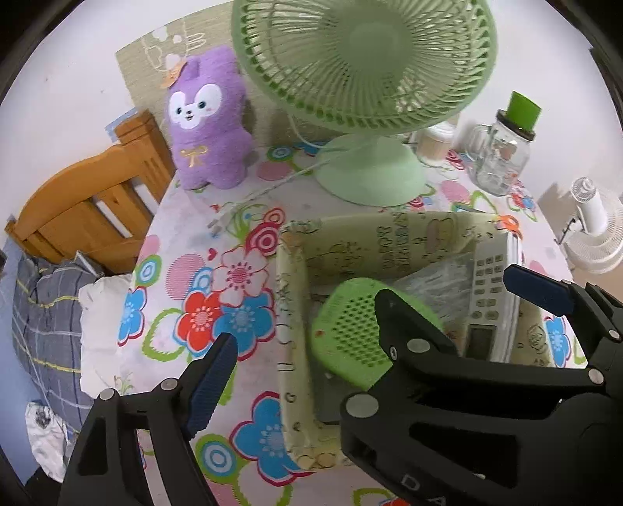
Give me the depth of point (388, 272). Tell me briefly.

Roughly 220mm.

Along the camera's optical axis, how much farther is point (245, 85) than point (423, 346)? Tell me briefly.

That's about 210mm.

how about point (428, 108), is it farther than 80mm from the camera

yes

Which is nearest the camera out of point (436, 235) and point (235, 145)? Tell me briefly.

Point (436, 235) is the nearer one.

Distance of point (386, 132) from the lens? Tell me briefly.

About 203mm from the camera.

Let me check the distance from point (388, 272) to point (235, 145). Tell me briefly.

Just about 265mm.

